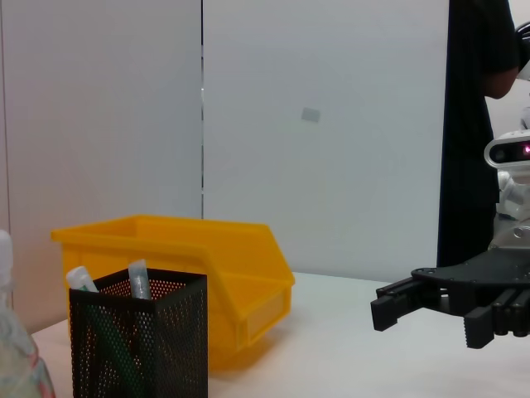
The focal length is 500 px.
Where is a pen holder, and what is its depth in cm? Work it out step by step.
Position in the image: (138, 348)
Edge pixels: (70, 333), (207, 333)
Size in the image = 207 - 70 = 137 px
Actual size: about 9.7 cm
Depth = focal length * actual size / size in the image = 500 * 9.7 / 137 = 35.4 cm
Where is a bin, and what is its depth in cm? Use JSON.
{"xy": [251, 279], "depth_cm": 57.2}
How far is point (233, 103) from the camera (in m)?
0.868
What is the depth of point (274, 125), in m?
0.848
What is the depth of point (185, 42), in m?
0.832
